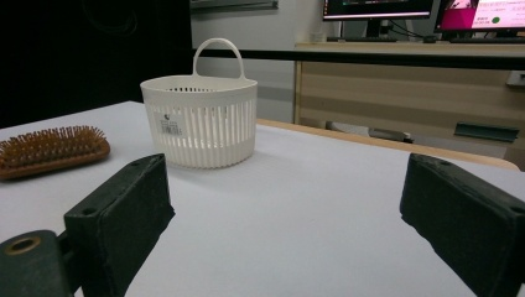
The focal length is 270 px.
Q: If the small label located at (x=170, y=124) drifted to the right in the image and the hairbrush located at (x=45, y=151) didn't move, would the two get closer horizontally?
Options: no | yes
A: no
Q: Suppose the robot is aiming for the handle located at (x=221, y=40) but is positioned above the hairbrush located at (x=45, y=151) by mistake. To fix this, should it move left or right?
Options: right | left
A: right
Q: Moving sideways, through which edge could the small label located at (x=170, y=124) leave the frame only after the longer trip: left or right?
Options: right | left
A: right
